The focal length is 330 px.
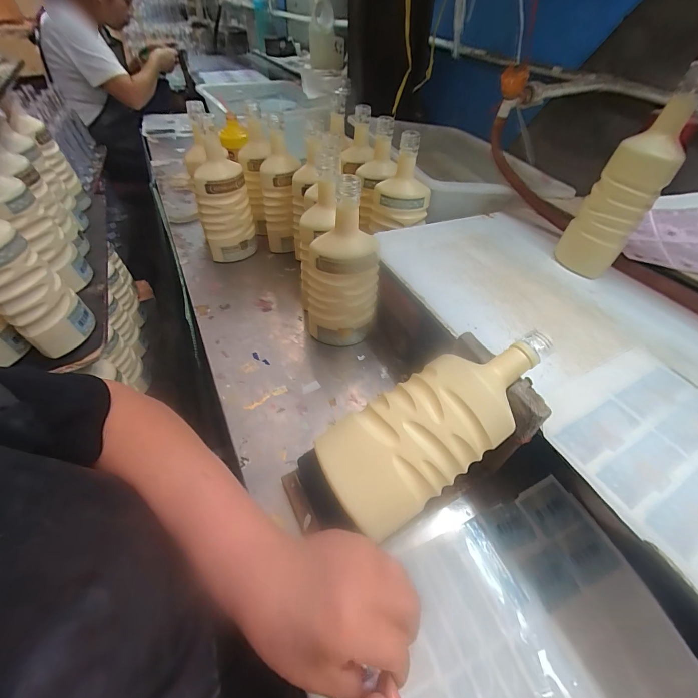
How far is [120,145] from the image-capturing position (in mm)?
1185

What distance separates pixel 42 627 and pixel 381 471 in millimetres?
222

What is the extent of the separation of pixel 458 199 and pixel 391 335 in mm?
307

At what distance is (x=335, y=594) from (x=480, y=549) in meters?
0.23

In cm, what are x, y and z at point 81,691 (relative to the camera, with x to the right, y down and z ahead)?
(-13.3, 17.0, 16.2)

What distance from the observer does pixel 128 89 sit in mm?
1034

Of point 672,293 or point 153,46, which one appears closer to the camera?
point 672,293

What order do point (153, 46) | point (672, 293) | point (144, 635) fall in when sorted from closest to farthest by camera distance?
1. point (144, 635)
2. point (672, 293)
3. point (153, 46)

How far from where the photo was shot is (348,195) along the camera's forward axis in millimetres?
401

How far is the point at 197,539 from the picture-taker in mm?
245

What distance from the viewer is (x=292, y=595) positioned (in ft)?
0.67

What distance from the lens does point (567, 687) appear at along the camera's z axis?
287 mm

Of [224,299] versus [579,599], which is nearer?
[579,599]

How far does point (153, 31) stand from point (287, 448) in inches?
48.07

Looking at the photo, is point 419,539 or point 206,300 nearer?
point 419,539

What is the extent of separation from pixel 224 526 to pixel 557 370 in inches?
14.71

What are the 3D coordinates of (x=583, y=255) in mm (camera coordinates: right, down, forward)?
(359, -143, 500)

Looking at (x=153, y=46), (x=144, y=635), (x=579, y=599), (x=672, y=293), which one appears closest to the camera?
(x=144, y=635)

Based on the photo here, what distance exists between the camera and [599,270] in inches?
19.95

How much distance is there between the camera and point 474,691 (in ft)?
0.93

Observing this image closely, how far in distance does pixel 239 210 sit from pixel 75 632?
62.8cm

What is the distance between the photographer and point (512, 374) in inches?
12.79

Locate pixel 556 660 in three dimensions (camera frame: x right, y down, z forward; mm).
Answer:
(188, 284, 297)
